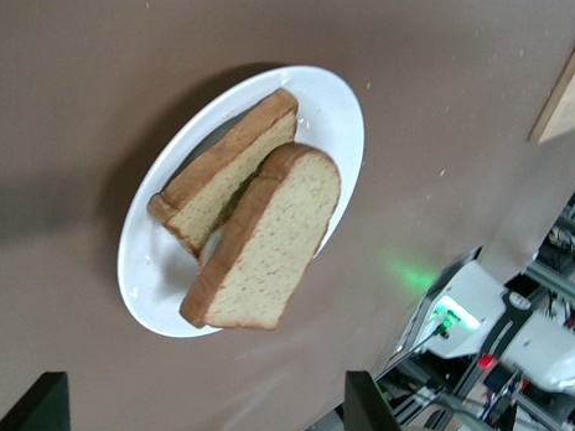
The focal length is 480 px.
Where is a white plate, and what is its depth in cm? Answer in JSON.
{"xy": [158, 270], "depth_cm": 32.3}
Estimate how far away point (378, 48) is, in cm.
39.5
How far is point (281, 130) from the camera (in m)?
0.301
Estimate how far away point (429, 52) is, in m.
0.450
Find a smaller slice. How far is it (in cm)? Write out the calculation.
Location: (274, 232)
Endpoints: (222, 327), (318, 150)
Span in pixels = √((318 − 222)² + (327 − 150)²) = 201 px
Actual span ≈ 13.8 cm
Depth = focal length × actual span ÷ span in pixels = 480 × 13.8 ÷ 201 = 33.0 cm
